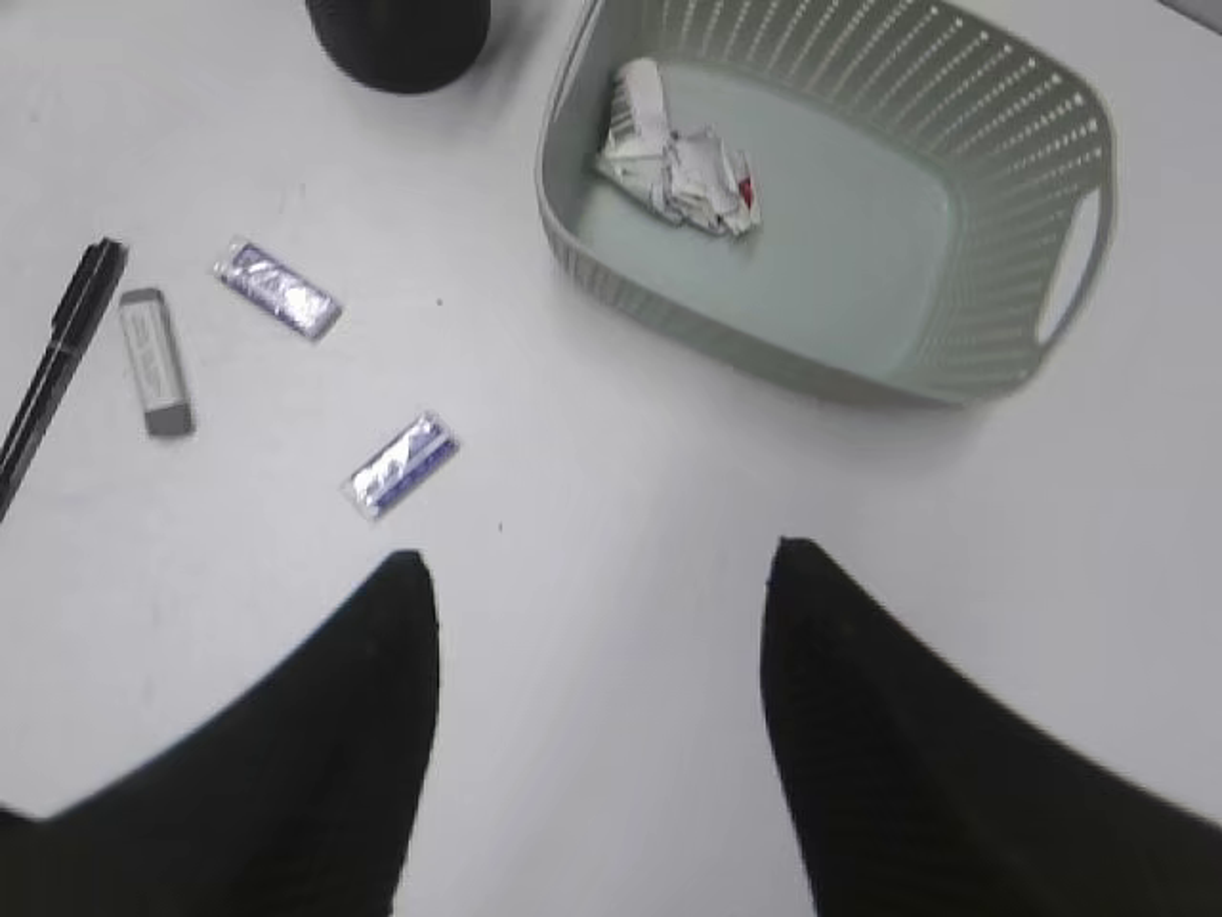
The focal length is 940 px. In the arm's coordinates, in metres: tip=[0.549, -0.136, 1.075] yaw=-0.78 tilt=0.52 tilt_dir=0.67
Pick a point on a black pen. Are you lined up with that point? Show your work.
Black pen: pixel (100, 272)
Where the gripper would land: (547, 537)
Error right in the picture ≈ -0.182 m
Error up in the picture ≈ 0.111 m
Picture right, in the arm's axes = (cos(yaw), sin(yaw)) = (cos(-0.78), sin(-0.78)) = (0.711, -0.703)
Picture up, in the arm's axes = (-sin(yaw), cos(yaw)) = (0.703, 0.711)
Move = error right × picture right + error up × picture up = -0.182 × (0.711, -0.703) + 0.111 × (0.703, 0.711) = (-0.051, 0.207) m
Goal = tip + move = (0.549, -0.136) + (-0.051, 0.207) = (0.498, 0.071) m
Distance to move = √((-0.051)² + 0.207²) = 0.213 m
Lined up (within 0.02 m)? 0.213 ≥ 0.02, so no
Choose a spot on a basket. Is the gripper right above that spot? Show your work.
Basket: pixel (930, 157)
Where the gripper would land: (547, 537)
Error right in the picture ≈ 0.180 m
Error up in the picture ≈ 0.175 m
Picture right, in the arm's axes = (cos(yaw), sin(yaw)) = (cos(-0.78), sin(-0.78)) = (0.711, -0.703)
Picture up, in the arm's axes = (-sin(yaw), cos(yaw)) = (0.703, 0.711)
Move = error right × picture right + error up × picture up = 0.180 × (0.711, -0.703) + 0.175 × (0.703, 0.711) = (0.251, -0.002) m
Goal = tip + move = (0.549, -0.136) + (0.251, -0.002) = (0.800, -0.138) m
Distance to move = √(0.251² + (-0.002)²) = 0.251 m
Lined up (within 0.02 m)? 0.251 ≥ 0.02, so no
